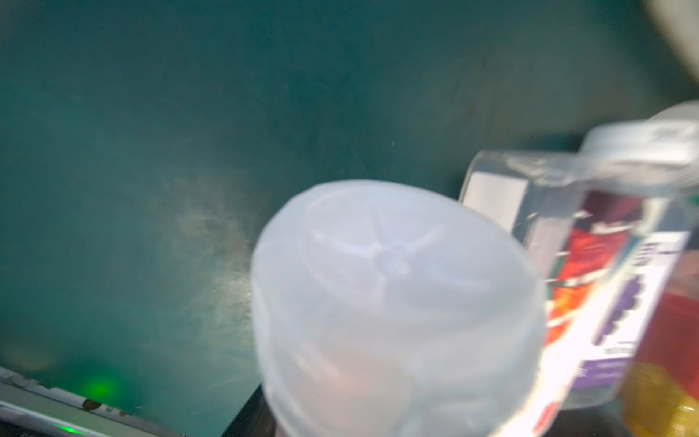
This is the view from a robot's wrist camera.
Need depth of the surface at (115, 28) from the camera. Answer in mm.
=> About 99mm.
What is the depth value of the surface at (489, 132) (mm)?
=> About 139mm.
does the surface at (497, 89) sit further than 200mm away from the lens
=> Nope.
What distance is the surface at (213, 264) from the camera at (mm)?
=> About 127mm.
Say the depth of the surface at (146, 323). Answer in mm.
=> About 127mm.
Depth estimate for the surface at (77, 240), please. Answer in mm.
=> About 113mm.
